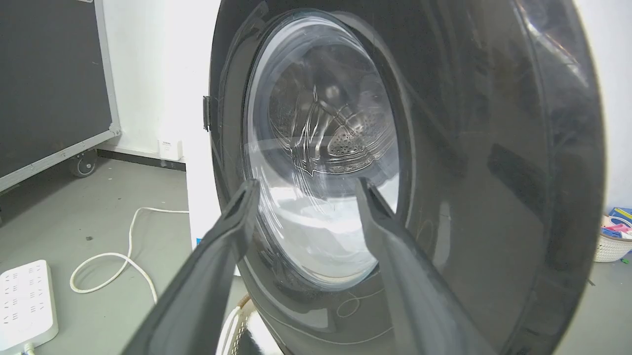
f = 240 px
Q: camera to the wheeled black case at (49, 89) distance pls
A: 72.4 centimeters
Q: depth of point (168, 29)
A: 87.3 centimeters
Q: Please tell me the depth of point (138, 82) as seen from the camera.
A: 96.8 centimeters
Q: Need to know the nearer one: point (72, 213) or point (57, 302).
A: Point (57, 302)
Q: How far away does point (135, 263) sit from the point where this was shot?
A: 66.0 centimeters
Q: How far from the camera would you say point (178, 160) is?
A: 109.1 centimeters
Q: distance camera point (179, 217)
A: 85.1 centimeters
